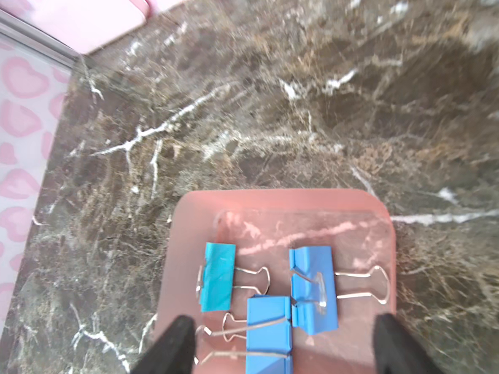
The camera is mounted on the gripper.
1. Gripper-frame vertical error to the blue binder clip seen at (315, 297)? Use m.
down: 0.070 meters
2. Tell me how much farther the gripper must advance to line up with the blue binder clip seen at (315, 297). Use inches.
2.9 inches
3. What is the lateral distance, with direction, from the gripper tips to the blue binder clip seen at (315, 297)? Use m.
right: 0.023 meters
